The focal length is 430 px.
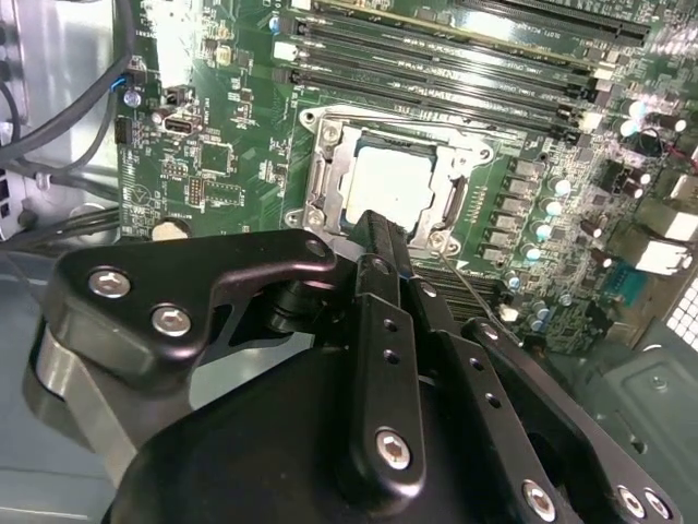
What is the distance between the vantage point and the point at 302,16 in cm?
19.7

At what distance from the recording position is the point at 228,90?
8.49 inches

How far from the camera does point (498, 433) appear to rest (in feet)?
0.246

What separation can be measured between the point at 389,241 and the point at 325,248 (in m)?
0.040

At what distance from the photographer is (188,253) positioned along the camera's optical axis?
0.284 ft

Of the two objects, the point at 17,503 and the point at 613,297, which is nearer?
the point at 17,503

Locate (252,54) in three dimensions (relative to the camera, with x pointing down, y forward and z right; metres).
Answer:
(-0.100, 0.208, -0.046)

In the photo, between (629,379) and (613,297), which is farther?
(613,297)

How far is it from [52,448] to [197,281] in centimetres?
13.7

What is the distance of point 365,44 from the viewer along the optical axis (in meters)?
0.205

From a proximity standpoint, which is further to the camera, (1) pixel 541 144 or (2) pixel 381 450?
(1) pixel 541 144

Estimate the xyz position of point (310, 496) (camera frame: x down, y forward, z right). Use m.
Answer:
(0.033, 0.059, -0.005)

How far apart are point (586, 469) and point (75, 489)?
0.529 feet

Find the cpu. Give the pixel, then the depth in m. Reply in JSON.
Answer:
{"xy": [393, 181], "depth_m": 0.229}

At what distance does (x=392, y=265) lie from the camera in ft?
0.422

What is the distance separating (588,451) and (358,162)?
17.0 cm

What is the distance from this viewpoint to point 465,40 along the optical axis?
0.205m

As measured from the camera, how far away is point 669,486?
0.624 feet

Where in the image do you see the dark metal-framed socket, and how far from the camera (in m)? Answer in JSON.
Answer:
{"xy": [324, 164], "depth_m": 0.227}
